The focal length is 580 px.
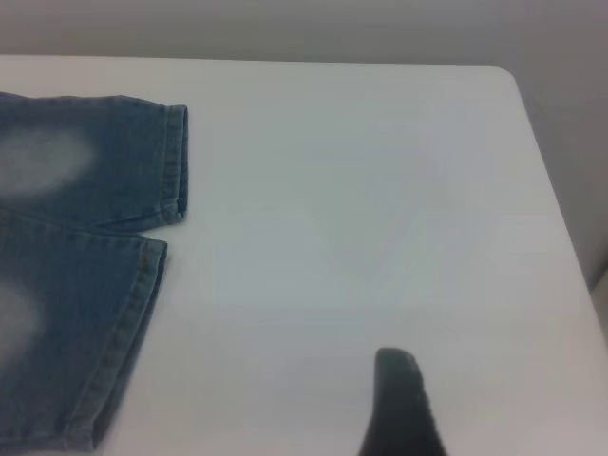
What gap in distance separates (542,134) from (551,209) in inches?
11.72

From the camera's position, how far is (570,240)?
1.863 ft

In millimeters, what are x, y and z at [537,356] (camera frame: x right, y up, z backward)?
(199, -104, -488)

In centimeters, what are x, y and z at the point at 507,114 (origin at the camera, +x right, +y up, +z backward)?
(24.6, 14.0, -68.8)

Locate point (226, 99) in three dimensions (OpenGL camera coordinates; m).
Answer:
(-0.088, 0.163, -0.703)

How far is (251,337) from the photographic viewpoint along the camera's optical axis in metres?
0.495

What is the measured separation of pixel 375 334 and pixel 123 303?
221 millimetres

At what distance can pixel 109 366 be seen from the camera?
470 mm

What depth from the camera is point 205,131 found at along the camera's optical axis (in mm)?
665

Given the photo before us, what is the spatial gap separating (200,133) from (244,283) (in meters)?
0.217

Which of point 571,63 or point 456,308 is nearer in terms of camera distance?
point 456,308

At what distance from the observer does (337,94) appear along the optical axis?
0.709m

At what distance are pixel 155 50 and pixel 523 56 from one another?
49.7cm

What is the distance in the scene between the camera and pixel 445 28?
2.498ft

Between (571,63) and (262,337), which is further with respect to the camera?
(571,63)

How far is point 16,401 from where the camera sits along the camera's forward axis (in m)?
0.445

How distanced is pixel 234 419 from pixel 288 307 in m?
0.109

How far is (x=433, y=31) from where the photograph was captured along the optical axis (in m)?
0.766

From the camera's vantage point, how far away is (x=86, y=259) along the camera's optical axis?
52.8cm

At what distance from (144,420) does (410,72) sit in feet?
1.718
